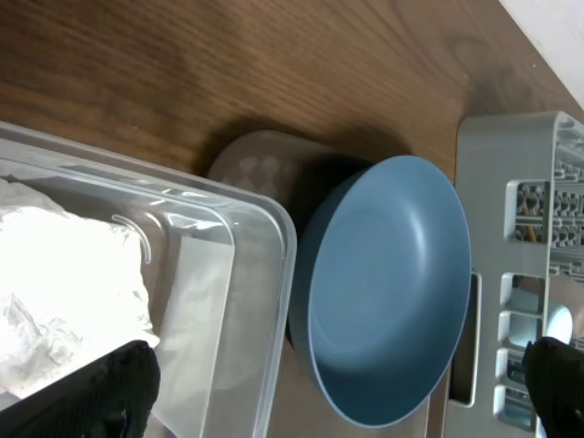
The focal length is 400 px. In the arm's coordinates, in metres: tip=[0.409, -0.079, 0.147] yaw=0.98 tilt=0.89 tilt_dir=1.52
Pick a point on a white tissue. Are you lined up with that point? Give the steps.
White tissue: pixel (48, 297)
Where the gripper would land, going straight down: (130, 279)
Error right in the image ~ -0.034 m
Error up in the image ~ -0.001 m
Image right, in the arm's axes = (cos(yaw), sin(yaw)) = (cos(0.98), sin(0.98)) = (0.557, 0.830)
Image up, in the arm's axes = (-sin(yaw), cos(yaw)) = (-0.830, 0.557)
Move = error right * image right + error up * image up = -0.034 * (0.557, 0.830) + (-0.001) * (-0.830, 0.557) = (-0.018, -0.029) m
Goal = tip + move = (0.409, -0.079) + (-0.018, -0.029) = (0.391, -0.108) m
Length of the move = sqrt((-0.018)**2 + (-0.029)**2) = 0.034 m
Lined up (within 0.02 m)? 0.034 >= 0.02, so no
